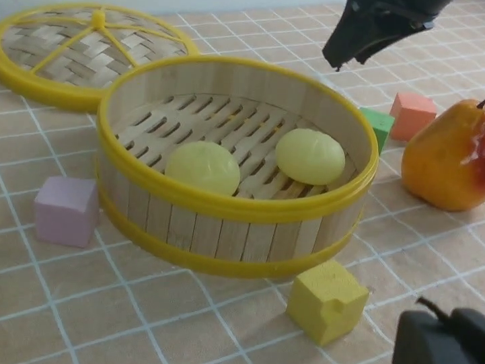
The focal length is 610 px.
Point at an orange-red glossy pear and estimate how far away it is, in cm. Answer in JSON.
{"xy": [454, 161], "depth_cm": 49.1}
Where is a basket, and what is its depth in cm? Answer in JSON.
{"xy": [263, 233], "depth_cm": 41.2}
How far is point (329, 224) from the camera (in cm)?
43.0
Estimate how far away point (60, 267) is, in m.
0.419
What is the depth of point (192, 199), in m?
0.399
